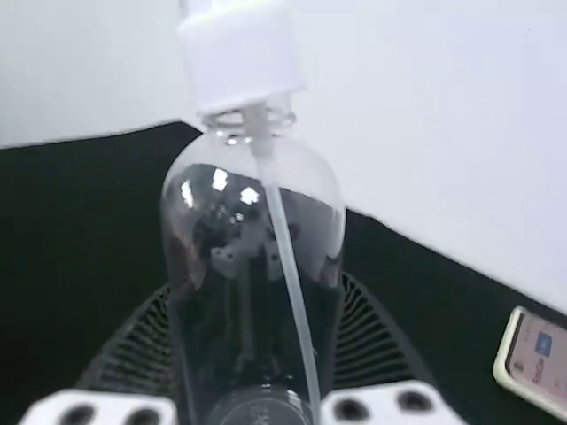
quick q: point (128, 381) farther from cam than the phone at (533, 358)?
no

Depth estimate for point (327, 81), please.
39.5 centimetres

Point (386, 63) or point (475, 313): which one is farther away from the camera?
point (386, 63)

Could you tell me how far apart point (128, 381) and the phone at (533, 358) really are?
23.4 centimetres

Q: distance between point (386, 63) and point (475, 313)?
22.0 centimetres

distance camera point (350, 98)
38.7 centimetres

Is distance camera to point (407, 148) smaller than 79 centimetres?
yes

